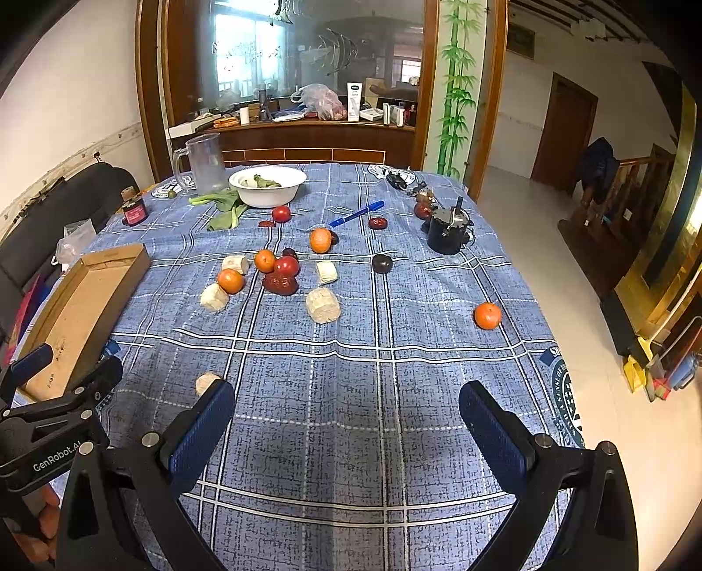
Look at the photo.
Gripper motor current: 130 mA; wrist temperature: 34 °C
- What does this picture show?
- Black robot grippers reach over a table with a blue checked cloth, on which fruit, vegetables, a white bowl and other small items are spread out in a room of a home.
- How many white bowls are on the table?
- There is one white bowl on the table.
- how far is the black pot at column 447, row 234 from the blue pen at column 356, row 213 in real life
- Approx. 177 mm
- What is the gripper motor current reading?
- The gripper motor current is 130 mA.
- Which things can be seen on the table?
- There is a white bowl, a clear pitcher, a shallow cardboard box, a blue pen, a small black pot, leafy greens, orange fruits, red fruits and pale cut chunks.
